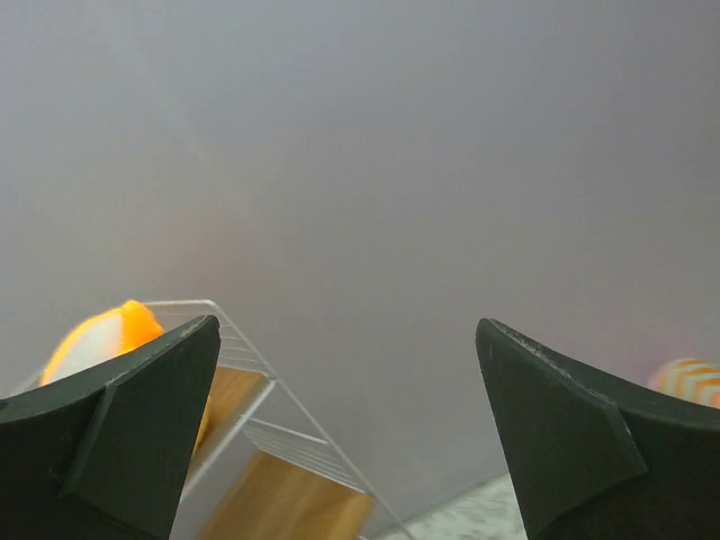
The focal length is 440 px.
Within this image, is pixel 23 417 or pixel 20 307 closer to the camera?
pixel 23 417

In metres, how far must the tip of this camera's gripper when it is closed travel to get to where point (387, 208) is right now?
0.313

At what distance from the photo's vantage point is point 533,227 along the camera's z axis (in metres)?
0.463

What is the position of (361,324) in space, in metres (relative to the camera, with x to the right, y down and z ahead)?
(0.012, 0.057, 0.504)

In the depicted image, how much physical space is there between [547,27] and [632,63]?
9.1 cm

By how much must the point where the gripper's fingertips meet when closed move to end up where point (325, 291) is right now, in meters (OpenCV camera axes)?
(-0.027, 0.002, 0.336)

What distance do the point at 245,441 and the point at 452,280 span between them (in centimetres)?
31.4

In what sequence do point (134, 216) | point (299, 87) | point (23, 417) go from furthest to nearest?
point (134, 216), point (299, 87), point (23, 417)

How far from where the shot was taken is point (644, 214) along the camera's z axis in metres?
0.466

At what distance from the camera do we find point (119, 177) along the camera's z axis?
0.416 meters

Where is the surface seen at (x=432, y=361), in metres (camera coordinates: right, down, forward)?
(0.098, 0.105, 0.529)

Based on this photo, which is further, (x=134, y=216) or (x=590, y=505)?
(x=134, y=216)

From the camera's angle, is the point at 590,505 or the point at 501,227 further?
the point at 501,227

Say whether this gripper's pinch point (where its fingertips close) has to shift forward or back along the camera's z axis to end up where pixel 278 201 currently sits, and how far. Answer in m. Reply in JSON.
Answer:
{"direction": "forward", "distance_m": 0.293}

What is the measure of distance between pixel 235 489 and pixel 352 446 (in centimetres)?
16.4

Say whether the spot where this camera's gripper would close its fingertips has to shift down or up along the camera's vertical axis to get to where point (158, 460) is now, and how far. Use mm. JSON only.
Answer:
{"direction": "down", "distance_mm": 26}

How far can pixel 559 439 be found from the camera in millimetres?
93

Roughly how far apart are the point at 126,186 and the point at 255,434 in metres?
0.292

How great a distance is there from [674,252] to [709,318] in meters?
0.123

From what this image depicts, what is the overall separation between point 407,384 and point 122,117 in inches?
16.44

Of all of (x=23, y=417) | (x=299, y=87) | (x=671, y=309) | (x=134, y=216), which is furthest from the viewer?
(x=671, y=309)

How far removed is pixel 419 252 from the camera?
46.8 centimetres

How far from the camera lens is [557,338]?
1.733 ft

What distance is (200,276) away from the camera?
1.532ft

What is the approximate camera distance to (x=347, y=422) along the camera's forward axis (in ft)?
1.853

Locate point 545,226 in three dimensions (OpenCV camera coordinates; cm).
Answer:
(20.4, -5.0, 46.3)

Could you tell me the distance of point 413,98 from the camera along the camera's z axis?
409 mm
